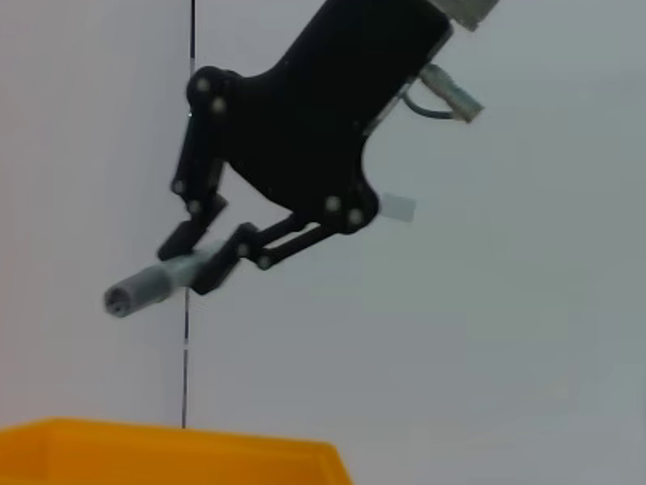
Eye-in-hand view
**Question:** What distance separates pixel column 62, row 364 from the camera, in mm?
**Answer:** 754 mm.

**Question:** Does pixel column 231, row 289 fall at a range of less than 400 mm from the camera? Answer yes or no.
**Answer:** No.

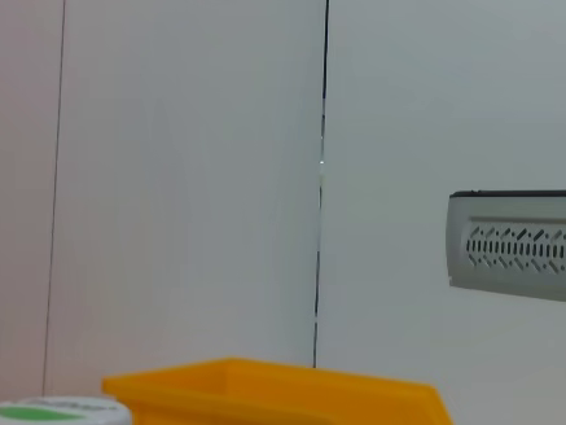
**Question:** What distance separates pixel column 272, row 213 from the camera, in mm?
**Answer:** 883 mm.

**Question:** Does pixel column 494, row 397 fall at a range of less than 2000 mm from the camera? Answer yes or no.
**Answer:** Yes.

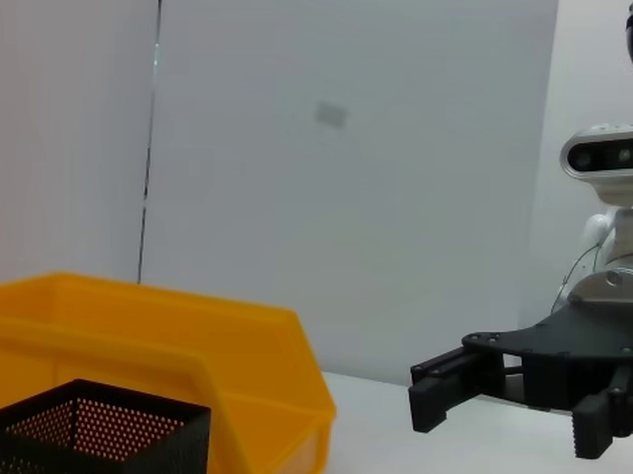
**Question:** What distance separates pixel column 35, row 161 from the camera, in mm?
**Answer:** 701 mm.

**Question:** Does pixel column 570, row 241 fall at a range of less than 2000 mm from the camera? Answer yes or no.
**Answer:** No.

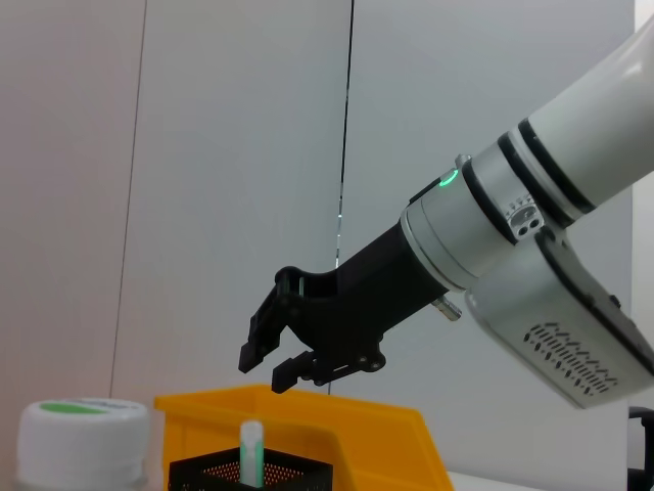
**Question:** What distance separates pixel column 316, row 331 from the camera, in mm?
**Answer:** 370 mm.

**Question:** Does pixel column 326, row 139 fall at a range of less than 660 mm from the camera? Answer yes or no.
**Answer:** No.

